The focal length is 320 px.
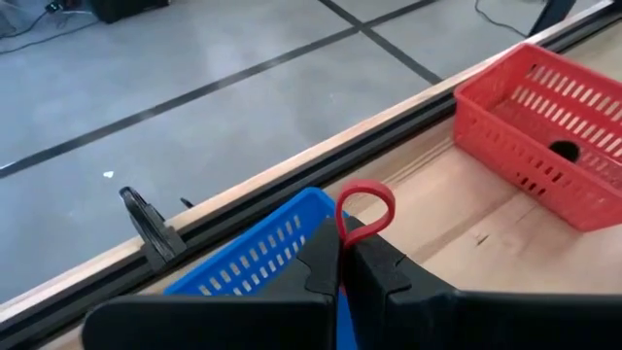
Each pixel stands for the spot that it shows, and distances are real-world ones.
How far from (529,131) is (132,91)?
1.885 metres

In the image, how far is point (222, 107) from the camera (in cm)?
160.4

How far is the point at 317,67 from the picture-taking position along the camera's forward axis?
5.795 feet

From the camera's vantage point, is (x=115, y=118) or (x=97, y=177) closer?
(x=97, y=177)

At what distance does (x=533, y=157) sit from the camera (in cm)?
22.8

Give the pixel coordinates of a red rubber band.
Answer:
[366,206]

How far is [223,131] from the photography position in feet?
4.925

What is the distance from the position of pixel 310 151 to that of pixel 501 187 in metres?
0.167

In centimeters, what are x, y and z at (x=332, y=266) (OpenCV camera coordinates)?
(0.4, 2.0, 6.9)

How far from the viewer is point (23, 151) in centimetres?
148.0

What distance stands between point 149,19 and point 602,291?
2613 millimetres

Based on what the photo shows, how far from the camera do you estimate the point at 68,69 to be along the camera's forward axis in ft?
6.036

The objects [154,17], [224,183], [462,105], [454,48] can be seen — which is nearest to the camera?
[462,105]

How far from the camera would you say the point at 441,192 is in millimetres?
266

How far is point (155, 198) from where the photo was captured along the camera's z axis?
1.295m

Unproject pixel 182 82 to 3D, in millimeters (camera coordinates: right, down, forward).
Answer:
(-723, -528, 1732)

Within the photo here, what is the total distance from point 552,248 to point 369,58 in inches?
68.16

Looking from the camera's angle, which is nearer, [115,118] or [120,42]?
[115,118]
